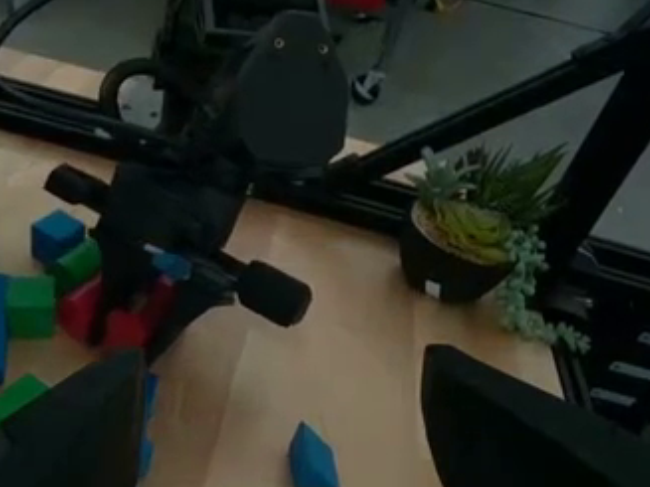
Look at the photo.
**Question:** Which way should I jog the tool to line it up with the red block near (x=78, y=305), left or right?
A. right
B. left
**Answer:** B

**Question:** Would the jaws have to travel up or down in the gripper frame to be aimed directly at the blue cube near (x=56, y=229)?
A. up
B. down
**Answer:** B

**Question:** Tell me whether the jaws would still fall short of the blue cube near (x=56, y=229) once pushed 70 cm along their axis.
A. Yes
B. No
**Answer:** B

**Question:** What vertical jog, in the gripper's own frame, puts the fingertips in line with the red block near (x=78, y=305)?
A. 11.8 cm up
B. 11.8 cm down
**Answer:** B

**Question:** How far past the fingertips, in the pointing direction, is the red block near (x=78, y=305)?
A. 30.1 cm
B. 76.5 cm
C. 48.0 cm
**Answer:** A

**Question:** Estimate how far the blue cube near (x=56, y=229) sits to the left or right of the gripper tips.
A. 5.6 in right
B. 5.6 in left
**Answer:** B

